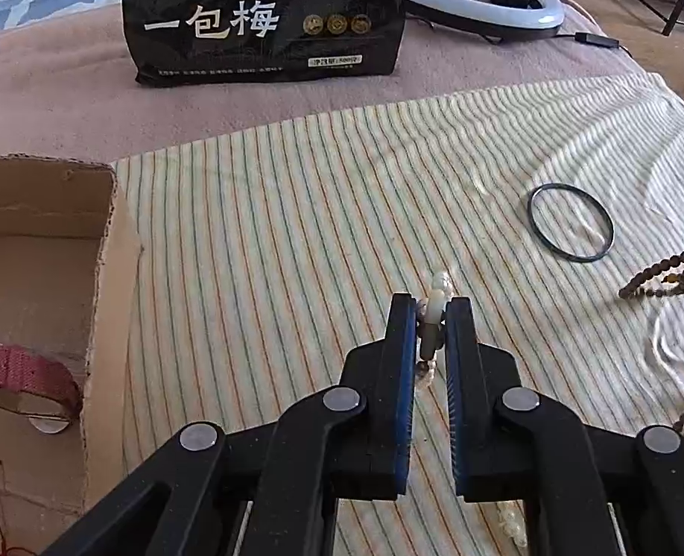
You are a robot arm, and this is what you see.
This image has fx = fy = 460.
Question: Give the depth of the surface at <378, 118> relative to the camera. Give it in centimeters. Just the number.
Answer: 34

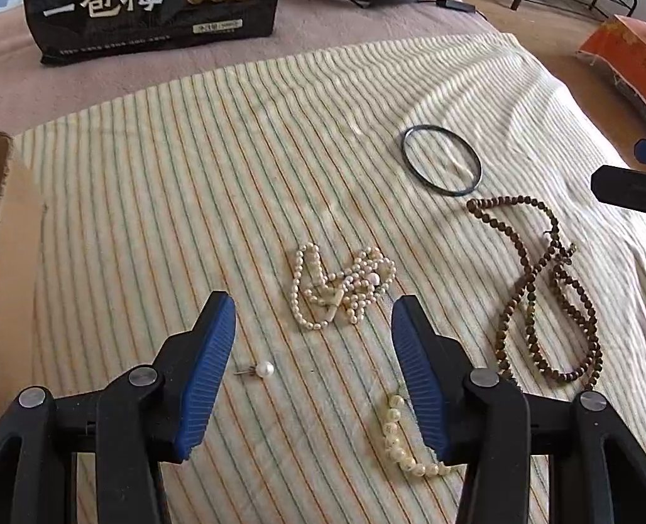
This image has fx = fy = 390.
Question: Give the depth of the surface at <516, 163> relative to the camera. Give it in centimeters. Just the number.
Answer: 30

